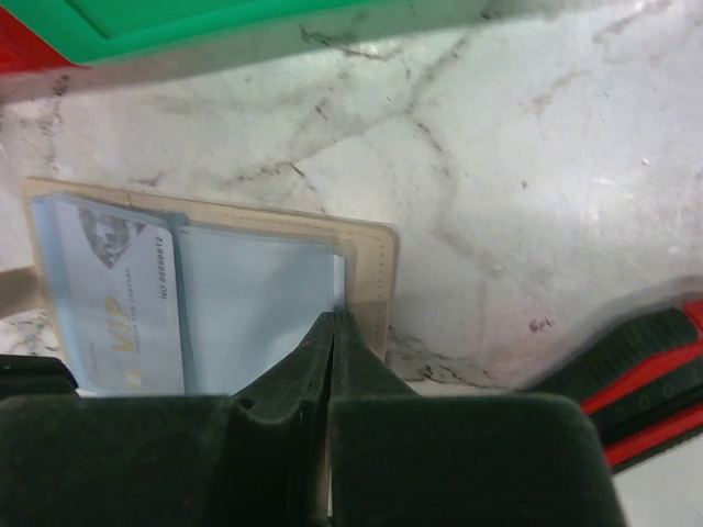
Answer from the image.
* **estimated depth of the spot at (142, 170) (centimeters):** 16
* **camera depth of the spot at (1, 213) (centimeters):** 19
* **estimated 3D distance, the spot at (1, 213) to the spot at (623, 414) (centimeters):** 25
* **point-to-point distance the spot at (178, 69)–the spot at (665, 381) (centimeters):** 17
